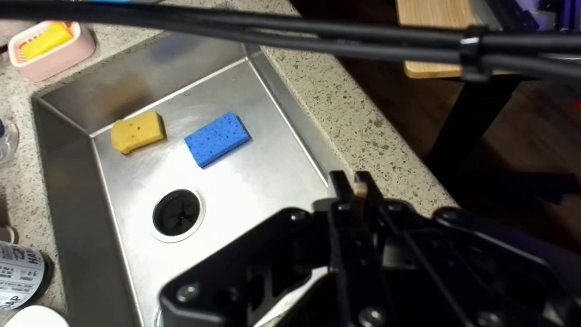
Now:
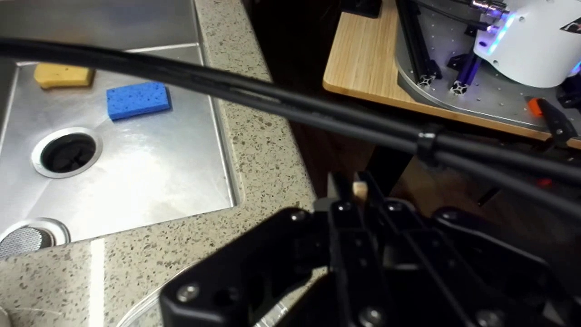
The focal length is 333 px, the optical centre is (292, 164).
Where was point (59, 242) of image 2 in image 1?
hidden
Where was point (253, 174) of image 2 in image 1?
hidden
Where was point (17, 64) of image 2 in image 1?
[90, 136]
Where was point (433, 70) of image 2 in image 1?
[530, 23]
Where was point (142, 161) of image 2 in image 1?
[246, 201]
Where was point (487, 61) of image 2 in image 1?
out of view
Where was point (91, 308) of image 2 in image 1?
out of view
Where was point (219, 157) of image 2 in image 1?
[318, 177]
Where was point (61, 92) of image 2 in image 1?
[141, 152]
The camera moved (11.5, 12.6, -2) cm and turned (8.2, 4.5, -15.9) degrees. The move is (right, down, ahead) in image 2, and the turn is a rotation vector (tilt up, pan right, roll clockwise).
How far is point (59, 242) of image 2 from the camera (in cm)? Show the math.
Match in image 1: hidden, so can't triangulate
Depth ≈ 50.2 cm
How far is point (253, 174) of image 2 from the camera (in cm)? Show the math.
Match in image 1: hidden, so can't triangulate
Depth ≈ 41.9 cm
